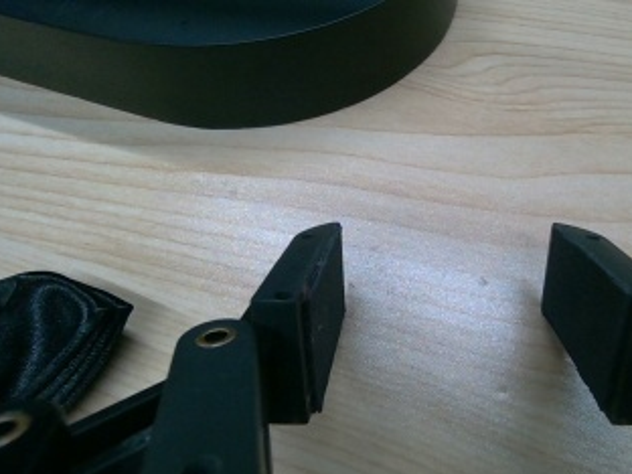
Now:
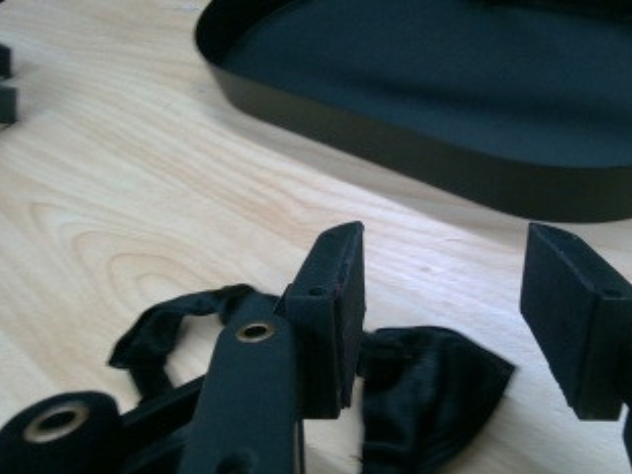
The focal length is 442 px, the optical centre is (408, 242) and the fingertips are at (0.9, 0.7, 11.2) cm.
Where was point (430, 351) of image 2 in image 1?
[9, 305]
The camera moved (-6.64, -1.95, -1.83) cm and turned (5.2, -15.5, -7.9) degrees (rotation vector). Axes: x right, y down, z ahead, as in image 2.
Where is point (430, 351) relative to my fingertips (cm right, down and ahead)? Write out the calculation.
Match in image 1: (9, 305)
Lens distortion: small
Corrected for the turn = (9, 305) rotated by (-5.2, 15.5, 7.9) degrees = (178, 293)
Shift in x = 178 - 430 = -252 px
Pixels from centre = 178 - 408 = -230 px
Depth = (focal length * move right - pixels from centre * move ahead) / shift = (442 * (-6.64) - (-230) * (-1.83)) / (-252) = (-2934.88 - 420.9) / (-252) = -3355.78 / (-252) = 13.3 cm
Right of the camera = (x - centre x) * depth / focal length = (430 - 408) * 13.3 / 442 = 0.7 cm
Down from the camera = (y - centre y) * depth / focal length = (351 - 242) * 13.3 / 442 = 3.3 cm
From the fingertips = (right, down, depth) - fingertips = (0.7, 3.3, 13.3) - (0.9, 0.7, 11.2) = (-0.2, 2.6, 2.1) cm
Between the fingers? no
